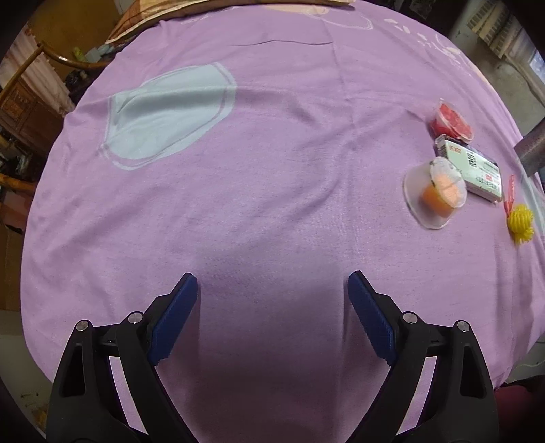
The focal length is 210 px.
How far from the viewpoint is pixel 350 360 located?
0.11 metres

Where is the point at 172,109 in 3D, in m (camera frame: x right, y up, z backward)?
(-0.095, 0.103, -0.163)

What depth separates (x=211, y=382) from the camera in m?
0.10

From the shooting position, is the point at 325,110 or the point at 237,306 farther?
the point at 325,110

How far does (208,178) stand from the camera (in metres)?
0.14

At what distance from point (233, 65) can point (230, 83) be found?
1.52 inches

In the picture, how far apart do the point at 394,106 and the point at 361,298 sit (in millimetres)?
185

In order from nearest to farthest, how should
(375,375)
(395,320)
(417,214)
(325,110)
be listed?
(395,320)
(375,375)
(417,214)
(325,110)

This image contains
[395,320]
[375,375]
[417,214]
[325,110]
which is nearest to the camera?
[395,320]

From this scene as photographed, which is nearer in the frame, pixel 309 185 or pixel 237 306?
pixel 237 306

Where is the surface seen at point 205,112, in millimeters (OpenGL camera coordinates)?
(-59, 93, -161)

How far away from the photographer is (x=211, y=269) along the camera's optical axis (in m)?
0.12

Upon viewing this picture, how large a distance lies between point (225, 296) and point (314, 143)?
0.406 feet

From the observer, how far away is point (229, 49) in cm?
20.0

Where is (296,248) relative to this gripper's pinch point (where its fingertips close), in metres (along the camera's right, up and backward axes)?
(0.015, 0.016, 0.002)

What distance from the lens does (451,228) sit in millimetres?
132

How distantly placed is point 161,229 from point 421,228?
0.19 meters

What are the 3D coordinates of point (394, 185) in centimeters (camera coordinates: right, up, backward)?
(9.4, 2.6, -14.2)

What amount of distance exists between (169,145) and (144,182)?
0.04 metres

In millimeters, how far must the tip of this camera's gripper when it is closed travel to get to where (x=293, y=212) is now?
41

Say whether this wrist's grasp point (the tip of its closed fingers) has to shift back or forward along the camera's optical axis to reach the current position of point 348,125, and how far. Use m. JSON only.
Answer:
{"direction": "forward", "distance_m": 0.024}

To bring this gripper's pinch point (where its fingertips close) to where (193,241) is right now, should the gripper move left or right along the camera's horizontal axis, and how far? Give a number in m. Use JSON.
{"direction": "left", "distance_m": 0.051}

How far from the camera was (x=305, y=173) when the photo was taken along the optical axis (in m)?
0.14

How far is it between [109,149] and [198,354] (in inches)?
7.77

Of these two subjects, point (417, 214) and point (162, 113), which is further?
point (162, 113)

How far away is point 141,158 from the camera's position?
148mm

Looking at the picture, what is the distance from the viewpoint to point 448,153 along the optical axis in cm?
13.4
